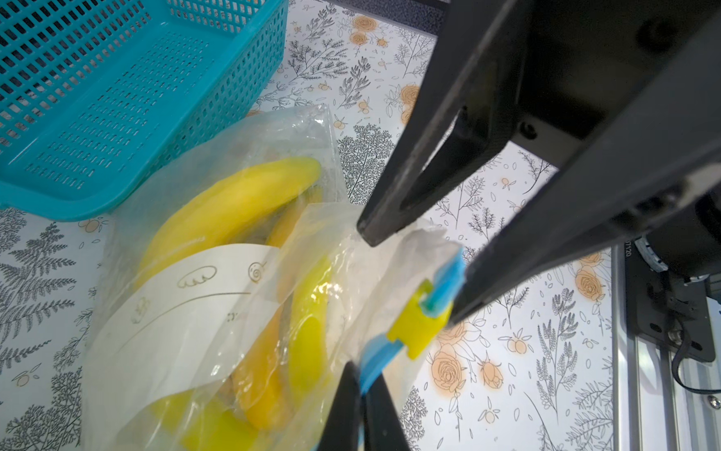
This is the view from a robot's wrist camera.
Input: Give me the depth of the basket near x=224, y=99. Reply in plain English.
Output: 10.6 in from the camera.
Input: Could you work out the distance between the basket near x=224, y=99 and the desk near x=493, y=356? Reply in plain English.
Output: About 13.4 in, straight-line.
Input: how far away is the desk near x=493, y=356 from the camera in this shot
Reply in plain English.
Output: 9.9 in or so.
Input: Work out how far the spot at pixel x=433, y=109 is from the spot at pixel x=44, y=427. Reply in plain English.
Output: About 13.0 in, straight-line.
Input: Pick the nearer of the spot at pixel x=331, y=111 and the spot at pixel x=433, y=109. Reply in plain English.
Output: The nearer one is the spot at pixel x=433, y=109.
Input: How much farther off is the spot at pixel x=278, y=91 than the spot at pixel x=70, y=322? Reply in plain English.
Output: Around 5.2 in deeper.
Input: How far is the spot at pixel x=70, y=322 to the spot at pixel x=331, y=111? Reply in plain English.
Output: About 12.8 in, straight-line.
